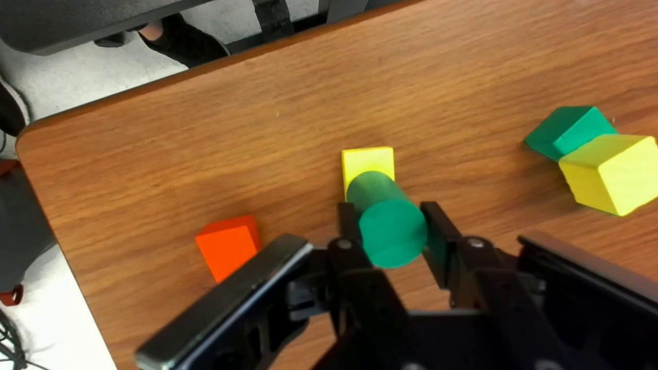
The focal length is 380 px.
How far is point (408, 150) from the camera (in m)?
0.230
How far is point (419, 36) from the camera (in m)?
0.218
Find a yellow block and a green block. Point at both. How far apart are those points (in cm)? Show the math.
Yellow block: pixel (608, 168), depth ≈ 17.8 cm
Green block: pixel (574, 124), depth ≈ 20.0 cm
Gap in the image plane ≈ 2.5 cm
Depth gap = 20.0 - 17.8 = 2.2 cm
Total distance = √(gap in the image plane² + depth gap²) = √(2.5² + 2.2²) = 3.3 cm
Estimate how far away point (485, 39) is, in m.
0.219
